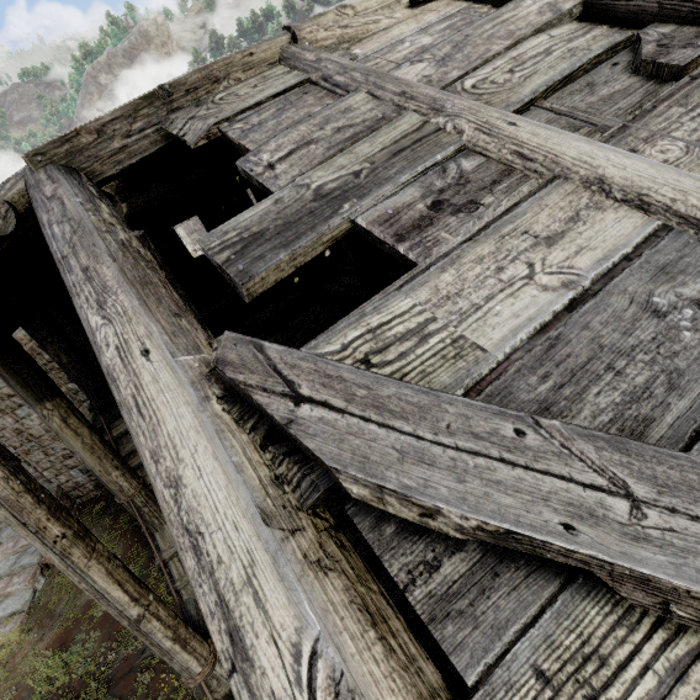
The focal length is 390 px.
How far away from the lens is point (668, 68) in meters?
2.62

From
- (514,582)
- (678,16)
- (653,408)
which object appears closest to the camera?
(514,582)

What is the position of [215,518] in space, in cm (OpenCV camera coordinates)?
(-46, 57, 135)

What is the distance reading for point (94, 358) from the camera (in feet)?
25.6

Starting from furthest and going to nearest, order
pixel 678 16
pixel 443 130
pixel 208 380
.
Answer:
1. pixel 678 16
2. pixel 443 130
3. pixel 208 380

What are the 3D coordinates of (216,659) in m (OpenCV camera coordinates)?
(-1.83, 4.22, 5.46)

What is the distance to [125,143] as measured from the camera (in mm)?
3343

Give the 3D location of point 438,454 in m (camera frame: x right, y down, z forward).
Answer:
(0.28, 0.33, 1.28)

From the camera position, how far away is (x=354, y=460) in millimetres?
1254

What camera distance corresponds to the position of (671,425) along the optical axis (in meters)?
1.39

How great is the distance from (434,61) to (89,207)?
9.54 ft

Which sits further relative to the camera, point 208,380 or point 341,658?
point 208,380

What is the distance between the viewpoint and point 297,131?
2920mm

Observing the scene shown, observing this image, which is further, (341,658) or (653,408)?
(653,408)

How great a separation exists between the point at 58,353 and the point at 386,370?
8098mm

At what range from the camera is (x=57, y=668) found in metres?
12.1

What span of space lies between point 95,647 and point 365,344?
15721mm

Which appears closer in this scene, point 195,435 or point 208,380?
point 195,435

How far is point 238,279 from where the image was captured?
7.28 feet

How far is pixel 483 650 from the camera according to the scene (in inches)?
44.3

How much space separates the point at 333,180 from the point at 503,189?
1049mm

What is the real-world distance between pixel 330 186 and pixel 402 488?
2.00m

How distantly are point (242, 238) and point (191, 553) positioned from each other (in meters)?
1.73
